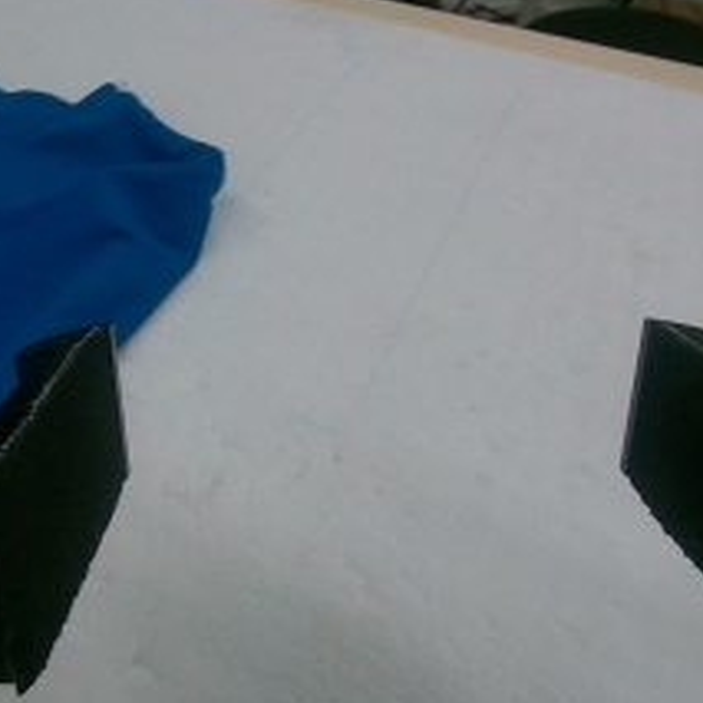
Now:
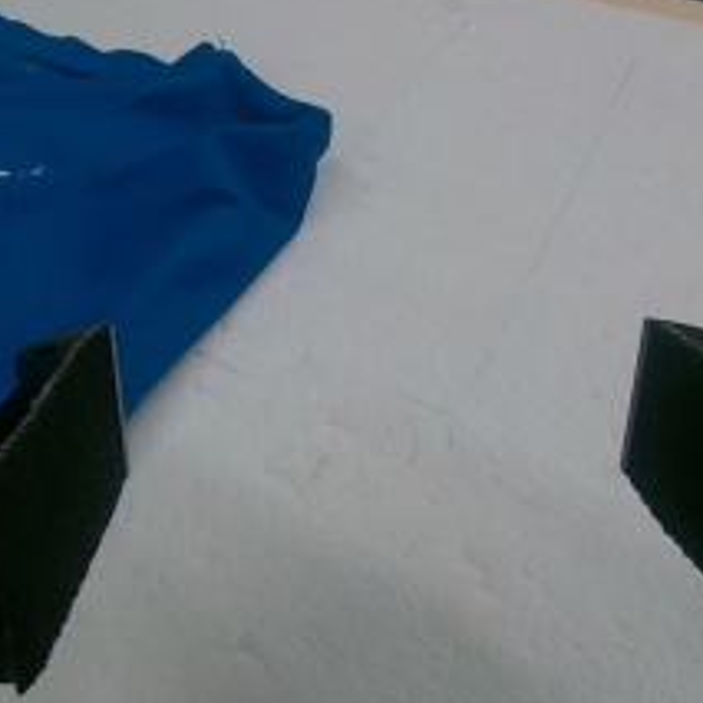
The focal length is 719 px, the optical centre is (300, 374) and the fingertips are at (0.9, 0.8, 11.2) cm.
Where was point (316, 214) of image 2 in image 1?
[212, 247]
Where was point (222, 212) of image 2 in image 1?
[121, 248]
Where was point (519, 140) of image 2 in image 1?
[407, 173]
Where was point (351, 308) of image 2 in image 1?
[246, 336]
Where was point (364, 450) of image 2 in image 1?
[255, 469]
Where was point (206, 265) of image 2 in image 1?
[105, 299]
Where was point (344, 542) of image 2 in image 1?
[235, 557]
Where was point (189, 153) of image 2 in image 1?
[90, 191]
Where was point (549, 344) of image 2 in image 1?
[430, 364]
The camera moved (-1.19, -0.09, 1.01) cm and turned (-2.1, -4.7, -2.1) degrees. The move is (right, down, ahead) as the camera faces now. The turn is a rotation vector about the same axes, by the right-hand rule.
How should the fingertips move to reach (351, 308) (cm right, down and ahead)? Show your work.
Same point in image 1: (246, 336)
Lens distortion: small
With the camera's turn undone = (246, 336) rotated by (2.1, 4.7, 2.1) degrees = (307, 309)
Disparity in x = 307 - 351 = -44 px
Pixels from centre = 307 - 300 = 7 px
Depth = (focal length · move right - pixels from centre · move ahead) / disparity = (719 · (-1.19) - 7 · 1.01) / (-44) = (-855.61 - 7.07) / (-44) = -862.68 / (-44) = 19.6 cm
Right of the camera = (x - centre x) · depth / focal length = (351 - 300) · 19.6 / 719 = 1.4 cm
Down from the camera = (y - centre y) · depth / focal length = (308 - 374) · 19.6 / 719 = -1.8 cm
From the fingertips = (right, down, depth) - fingertips = (1.4, -1.8, 19.6) - (0.9, 0.8, 11.2) = (0.5, -2.6, 8.4) cm
If I closed now, would that point be between the fingertips? no
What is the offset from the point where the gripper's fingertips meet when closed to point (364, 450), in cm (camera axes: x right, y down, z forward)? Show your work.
Same point in image 1: (255, 469)
Lens distortion: small
With the camera's turn undone = (255, 469) rotated by (2.1, 4.7, 2.1) degrees = (311, 442)
Disparity in x = 311 - 364 = -53 px
Pixels from centre = 311 - 300 = 11 px
Depth = (focal length · move right - pixels from centre · move ahead) / disparity = (719 · (-1.19) - 11 · 1.01) / (-53) = (-855.61 - 11.11) / (-53) = -866.72 / (-53) = 16.4 cm
Right of the camera = (x - centre x) · depth / focal length = (364 - 300) · 16.4 / 719 = 1.5 cm
Down from the camera = (y - centre y) · depth / focal length = (450 - 374) · 16.4 / 719 = 1.7 cm
From the fingertips = (right, down, depth) - fingertips = (1.5, 1.7, 16.4) - (0.9, 0.8, 11.2) = (0.6, 0.9, 5.2) cm
If I closed now, would that point be between the fingertips? no
